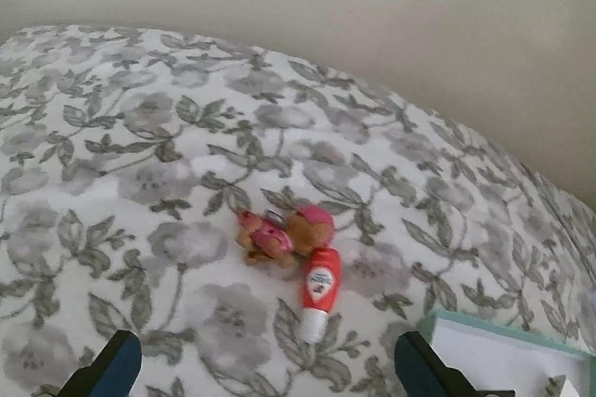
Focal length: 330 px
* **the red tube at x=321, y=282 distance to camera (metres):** 0.244
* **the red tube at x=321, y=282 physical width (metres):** 0.026
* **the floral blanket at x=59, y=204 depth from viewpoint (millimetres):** 267
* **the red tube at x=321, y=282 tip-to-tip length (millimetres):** 75
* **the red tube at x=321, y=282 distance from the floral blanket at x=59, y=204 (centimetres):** 25.1
